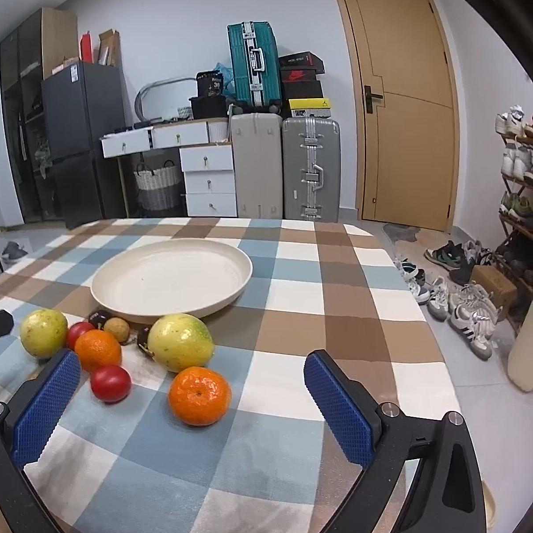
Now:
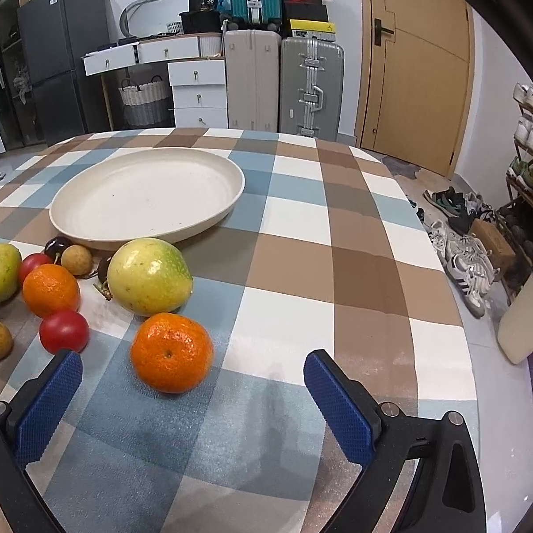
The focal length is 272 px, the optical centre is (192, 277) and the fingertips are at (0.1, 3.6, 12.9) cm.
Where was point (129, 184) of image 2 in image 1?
[156, 270]
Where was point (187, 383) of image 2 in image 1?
[213, 416]
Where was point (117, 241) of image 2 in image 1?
[151, 316]
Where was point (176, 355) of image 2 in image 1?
[205, 394]
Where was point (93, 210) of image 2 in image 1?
[127, 290]
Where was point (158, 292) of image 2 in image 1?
[189, 351]
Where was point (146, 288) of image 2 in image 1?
[180, 348]
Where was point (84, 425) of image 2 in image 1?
[126, 453]
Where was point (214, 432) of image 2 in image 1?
[233, 455]
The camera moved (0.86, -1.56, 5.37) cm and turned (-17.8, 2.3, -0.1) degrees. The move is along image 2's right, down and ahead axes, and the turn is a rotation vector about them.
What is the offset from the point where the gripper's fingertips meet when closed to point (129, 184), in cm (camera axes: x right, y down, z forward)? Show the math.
Match in image 1: (156, 270)
Lens distortion: too large to triangulate
Estimated depth ≈ 30.9 cm
Right of the camera ≈ -7.7 cm
Down from the camera ≈ -11.2 cm
From the fingertips = (right, down, depth) - fingertips = (-7.7, -11.2, 30.9) - (0.1, 3.6, 12.9) = (-7.8, -14.8, 18.0) cm
Between the fingers? no
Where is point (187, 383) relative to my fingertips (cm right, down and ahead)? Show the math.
Match in image 1: (213, 416)
Lens distortion: too large to triangulate
Estimated depth ≈ 12.5 cm
Right of the camera ≈ -0.2 cm
Down from the camera ≈ 5.1 cm
From the fingertips = (right, down, depth) - fingertips = (-0.2, 5.1, 12.5) - (0.1, 3.6, 12.9) = (-0.3, 1.5, -0.4) cm
Between the fingers? maybe
